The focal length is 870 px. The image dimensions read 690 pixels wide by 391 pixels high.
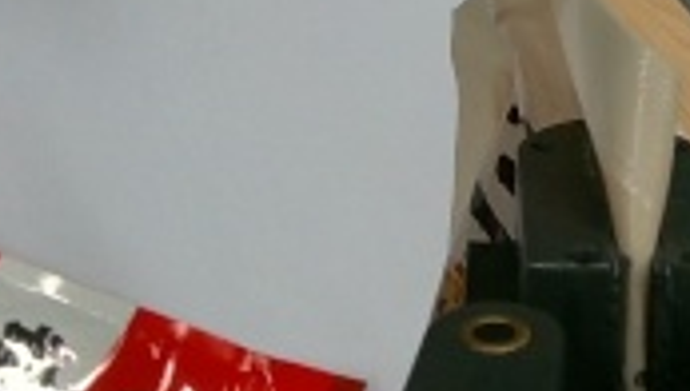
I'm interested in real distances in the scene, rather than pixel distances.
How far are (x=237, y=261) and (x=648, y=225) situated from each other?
0.326 m

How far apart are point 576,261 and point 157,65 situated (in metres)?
0.397

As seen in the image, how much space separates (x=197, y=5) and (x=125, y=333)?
0.606ft

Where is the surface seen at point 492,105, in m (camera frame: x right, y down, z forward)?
(0.021, -0.013, 0.120)

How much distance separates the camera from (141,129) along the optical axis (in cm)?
43.1

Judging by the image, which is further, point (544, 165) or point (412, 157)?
point (412, 157)

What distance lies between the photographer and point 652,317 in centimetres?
7.7

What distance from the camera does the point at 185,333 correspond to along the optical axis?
378 mm

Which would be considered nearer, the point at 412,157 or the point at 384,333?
the point at 384,333

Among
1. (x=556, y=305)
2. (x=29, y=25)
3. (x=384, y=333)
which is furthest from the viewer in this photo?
(x=29, y=25)

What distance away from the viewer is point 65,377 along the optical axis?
36.3 cm

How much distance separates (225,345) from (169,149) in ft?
0.335

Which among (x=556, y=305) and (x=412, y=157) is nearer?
(x=556, y=305)

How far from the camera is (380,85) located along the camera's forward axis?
45.8cm

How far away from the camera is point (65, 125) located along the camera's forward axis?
0.430 meters

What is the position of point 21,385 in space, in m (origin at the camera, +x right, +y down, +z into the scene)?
(-0.117, 0.070, 0.359)

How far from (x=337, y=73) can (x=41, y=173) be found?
5.69 inches

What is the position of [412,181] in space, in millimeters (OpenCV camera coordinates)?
(34, -7, 427)

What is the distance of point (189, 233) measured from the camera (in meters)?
0.404

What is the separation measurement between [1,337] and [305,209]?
129 mm

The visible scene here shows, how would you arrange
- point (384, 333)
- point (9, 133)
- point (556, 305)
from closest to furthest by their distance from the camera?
1. point (556, 305)
2. point (384, 333)
3. point (9, 133)

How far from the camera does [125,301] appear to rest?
0.385 m

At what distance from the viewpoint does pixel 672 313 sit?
7.6 cm
